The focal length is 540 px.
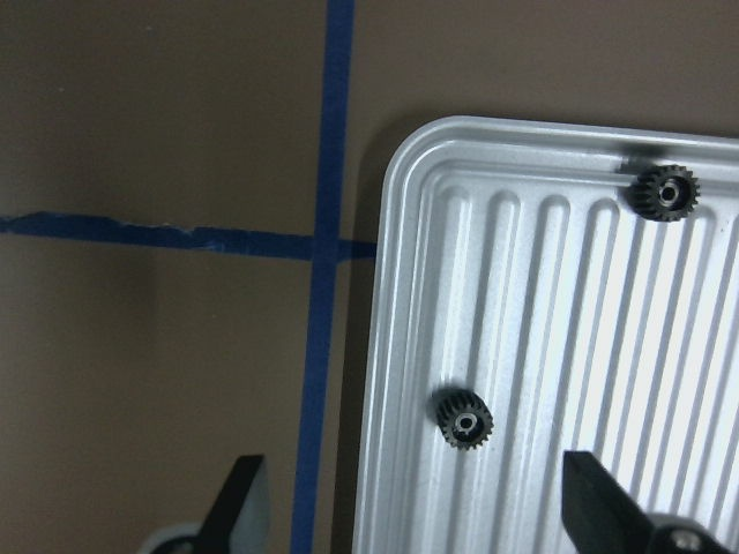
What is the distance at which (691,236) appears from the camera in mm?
217

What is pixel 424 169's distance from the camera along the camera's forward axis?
0.683 ft

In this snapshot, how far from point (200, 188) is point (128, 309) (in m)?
0.058

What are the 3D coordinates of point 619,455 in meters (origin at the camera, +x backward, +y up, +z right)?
(-0.238, -0.079, 0.110)

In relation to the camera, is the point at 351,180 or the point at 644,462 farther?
the point at 644,462

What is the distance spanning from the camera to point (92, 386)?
0.734ft

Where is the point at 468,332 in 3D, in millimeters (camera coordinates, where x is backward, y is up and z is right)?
(-223, -23, 40)

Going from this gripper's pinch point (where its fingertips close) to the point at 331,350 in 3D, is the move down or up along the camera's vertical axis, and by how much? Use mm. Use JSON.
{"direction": "up", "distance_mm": 27}

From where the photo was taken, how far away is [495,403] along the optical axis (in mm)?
231

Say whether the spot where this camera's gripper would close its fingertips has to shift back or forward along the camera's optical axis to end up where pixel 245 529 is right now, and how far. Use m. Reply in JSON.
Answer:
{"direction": "back", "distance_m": 0.048}

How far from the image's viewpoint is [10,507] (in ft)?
0.767

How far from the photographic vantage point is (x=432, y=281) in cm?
21.8

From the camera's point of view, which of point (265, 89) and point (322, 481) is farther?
point (322, 481)

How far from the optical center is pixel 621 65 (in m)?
0.205

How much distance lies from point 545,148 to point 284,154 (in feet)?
0.331

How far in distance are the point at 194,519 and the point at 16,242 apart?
13.9 cm

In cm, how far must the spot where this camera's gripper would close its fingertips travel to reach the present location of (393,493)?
8.4

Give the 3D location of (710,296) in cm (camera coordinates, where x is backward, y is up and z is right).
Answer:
(-22.2, -0.8, 14.1)

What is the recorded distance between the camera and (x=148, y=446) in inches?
9.06

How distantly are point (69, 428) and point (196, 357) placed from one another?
64 mm

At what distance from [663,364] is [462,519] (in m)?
0.111

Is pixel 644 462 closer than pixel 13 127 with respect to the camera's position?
No

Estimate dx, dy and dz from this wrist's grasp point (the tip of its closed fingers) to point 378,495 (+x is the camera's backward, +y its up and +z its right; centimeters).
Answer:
(-7.3, -3.7, -0.9)

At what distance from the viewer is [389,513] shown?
0.238 m

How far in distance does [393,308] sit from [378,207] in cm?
4.1
